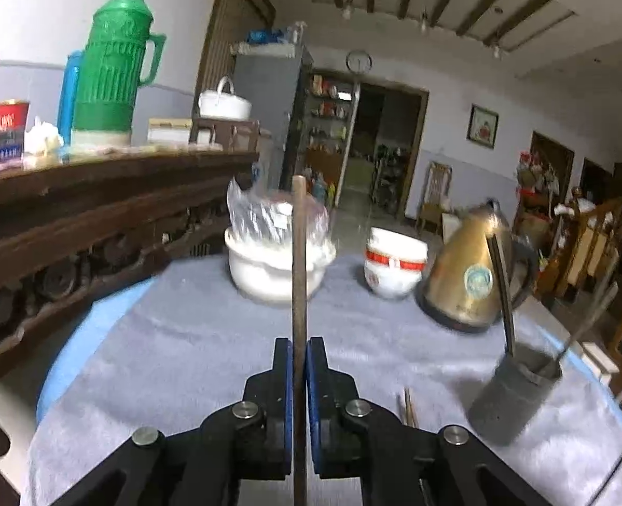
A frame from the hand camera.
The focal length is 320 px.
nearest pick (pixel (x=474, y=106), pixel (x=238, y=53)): pixel (x=238, y=53)
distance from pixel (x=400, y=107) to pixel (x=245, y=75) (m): 2.71
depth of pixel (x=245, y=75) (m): 2.57
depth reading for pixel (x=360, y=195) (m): 5.07
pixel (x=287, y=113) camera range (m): 2.64
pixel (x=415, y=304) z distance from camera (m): 0.58
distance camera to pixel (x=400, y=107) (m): 4.36
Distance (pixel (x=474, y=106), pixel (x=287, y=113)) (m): 3.06
